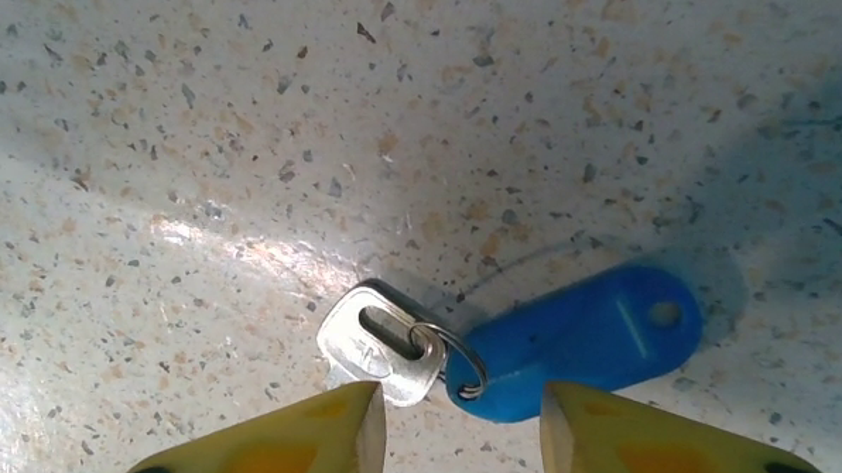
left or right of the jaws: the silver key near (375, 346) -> left
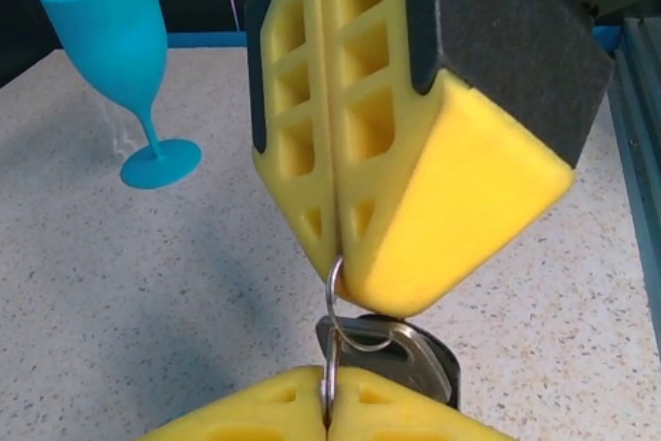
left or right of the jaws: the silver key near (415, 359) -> right
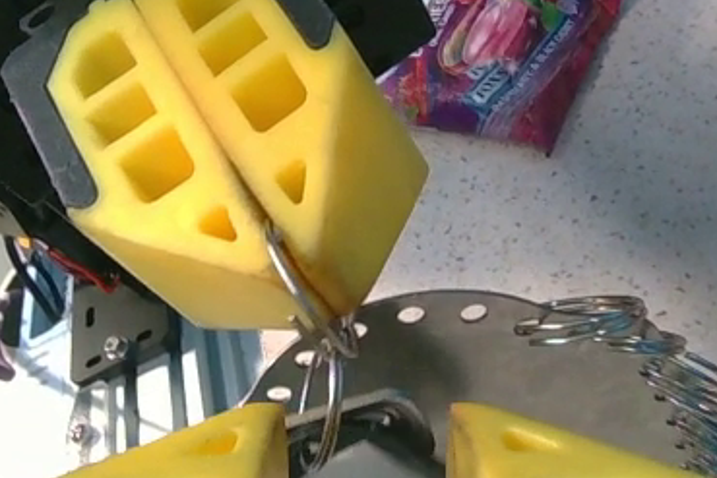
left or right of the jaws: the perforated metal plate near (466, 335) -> right
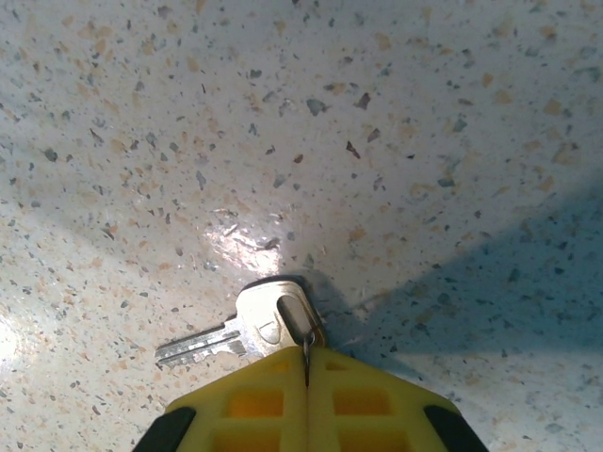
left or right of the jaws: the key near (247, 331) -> left
